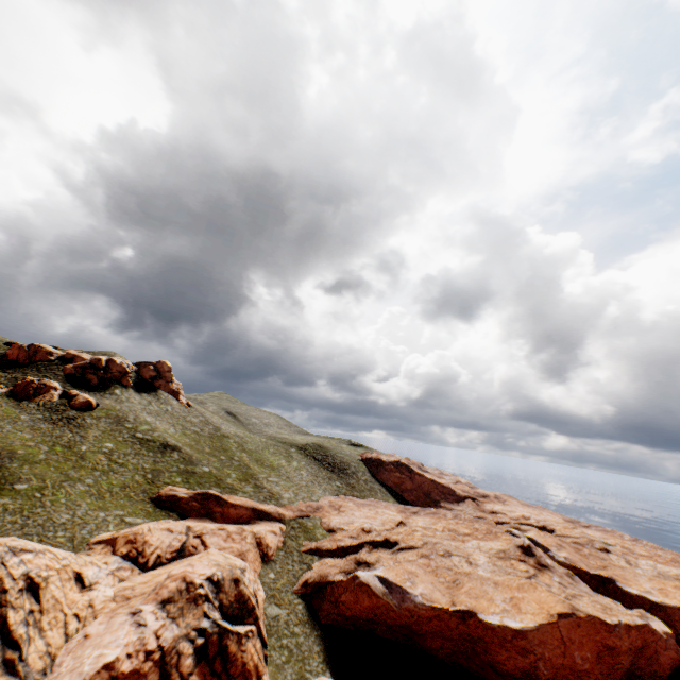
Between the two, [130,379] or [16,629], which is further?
[130,379]

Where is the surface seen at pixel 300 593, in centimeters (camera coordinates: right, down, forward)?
(-437, 2776, 3725)

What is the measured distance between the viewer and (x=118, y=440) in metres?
53.3

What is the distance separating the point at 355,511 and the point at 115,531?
35891 millimetres

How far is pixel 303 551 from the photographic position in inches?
1732

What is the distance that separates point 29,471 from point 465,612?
163 feet

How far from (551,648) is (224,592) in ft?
99.5

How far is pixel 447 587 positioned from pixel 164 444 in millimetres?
46847

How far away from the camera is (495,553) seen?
50.9 meters

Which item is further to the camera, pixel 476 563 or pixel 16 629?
pixel 476 563

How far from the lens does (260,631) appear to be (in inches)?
1126

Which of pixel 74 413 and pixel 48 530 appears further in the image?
pixel 74 413

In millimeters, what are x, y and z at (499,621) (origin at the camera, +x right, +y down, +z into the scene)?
(14969, 26308, 31828)

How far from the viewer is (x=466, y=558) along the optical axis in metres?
44.5

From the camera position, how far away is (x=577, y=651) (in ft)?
105

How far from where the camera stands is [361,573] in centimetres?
3509

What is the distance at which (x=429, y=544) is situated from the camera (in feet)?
147

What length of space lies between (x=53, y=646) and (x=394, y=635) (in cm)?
2915

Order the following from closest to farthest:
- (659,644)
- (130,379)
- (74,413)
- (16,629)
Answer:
(16,629) < (659,644) < (74,413) < (130,379)

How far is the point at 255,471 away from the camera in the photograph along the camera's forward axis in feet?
202

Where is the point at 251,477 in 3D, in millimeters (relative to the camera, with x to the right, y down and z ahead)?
(-15289, 23712, 58594)

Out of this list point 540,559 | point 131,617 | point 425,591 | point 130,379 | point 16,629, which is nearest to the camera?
point 16,629

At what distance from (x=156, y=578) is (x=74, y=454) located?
26.9m
